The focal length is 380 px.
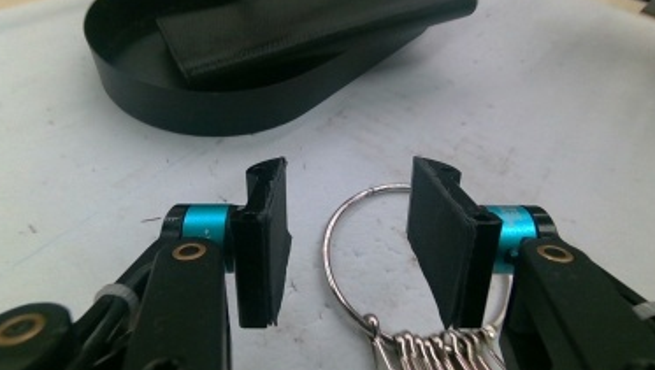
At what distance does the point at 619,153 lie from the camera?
0.247 m

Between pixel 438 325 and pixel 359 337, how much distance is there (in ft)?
0.112

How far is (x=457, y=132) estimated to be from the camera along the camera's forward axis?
0.787 feet

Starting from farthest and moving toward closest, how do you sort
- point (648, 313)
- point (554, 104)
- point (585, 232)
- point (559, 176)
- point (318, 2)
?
point (554, 104) > point (318, 2) > point (559, 176) > point (585, 232) > point (648, 313)

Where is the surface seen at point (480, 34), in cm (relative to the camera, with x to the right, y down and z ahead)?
(13.1, -13.0, 33.1)

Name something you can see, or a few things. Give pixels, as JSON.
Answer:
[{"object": "key ring", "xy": [366, 239]}]

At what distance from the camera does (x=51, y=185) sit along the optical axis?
0.580 feet

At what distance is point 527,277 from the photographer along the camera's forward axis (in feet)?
0.228

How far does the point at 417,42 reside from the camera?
0.307 m

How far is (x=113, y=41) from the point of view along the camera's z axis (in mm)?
248

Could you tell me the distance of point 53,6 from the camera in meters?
0.280

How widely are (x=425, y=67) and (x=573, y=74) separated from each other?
12.3cm

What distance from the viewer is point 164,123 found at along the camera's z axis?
20.5cm

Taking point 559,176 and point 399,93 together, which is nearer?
point 559,176

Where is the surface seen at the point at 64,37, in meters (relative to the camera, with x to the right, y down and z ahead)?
(-0.181, -0.101, 0.255)

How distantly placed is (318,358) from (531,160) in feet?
0.570

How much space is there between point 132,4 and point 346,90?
159 millimetres

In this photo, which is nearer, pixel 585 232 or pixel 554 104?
pixel 585 232
